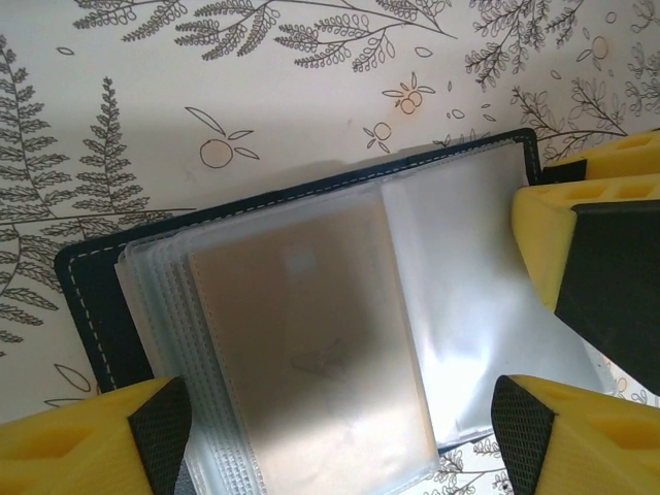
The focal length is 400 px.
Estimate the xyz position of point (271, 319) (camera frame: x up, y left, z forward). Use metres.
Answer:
(-0.019, 0.016, 0.107)

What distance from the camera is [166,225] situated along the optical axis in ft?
0.346

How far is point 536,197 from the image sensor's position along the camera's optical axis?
0.124 m

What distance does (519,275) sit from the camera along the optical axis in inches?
5.74

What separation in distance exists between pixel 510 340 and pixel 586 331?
32 mm

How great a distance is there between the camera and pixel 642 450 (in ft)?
0.199

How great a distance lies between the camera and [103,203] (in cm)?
10.0

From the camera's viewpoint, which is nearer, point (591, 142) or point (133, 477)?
point (133, 477)

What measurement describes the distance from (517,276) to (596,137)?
0.243ft

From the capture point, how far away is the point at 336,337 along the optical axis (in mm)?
114

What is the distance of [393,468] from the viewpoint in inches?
5.01

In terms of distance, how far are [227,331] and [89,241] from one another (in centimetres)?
4.1

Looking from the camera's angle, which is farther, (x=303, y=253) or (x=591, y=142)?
(x=591, y=142)

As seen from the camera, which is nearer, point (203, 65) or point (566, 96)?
point (203, 65)

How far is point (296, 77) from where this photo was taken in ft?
0.381

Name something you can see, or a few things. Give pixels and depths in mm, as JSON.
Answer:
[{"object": "beige credit card", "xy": [310, 350], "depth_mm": 112}]

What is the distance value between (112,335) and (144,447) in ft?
0.124

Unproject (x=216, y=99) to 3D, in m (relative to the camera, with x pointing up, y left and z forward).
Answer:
(0.040, 0.032, 0.108)
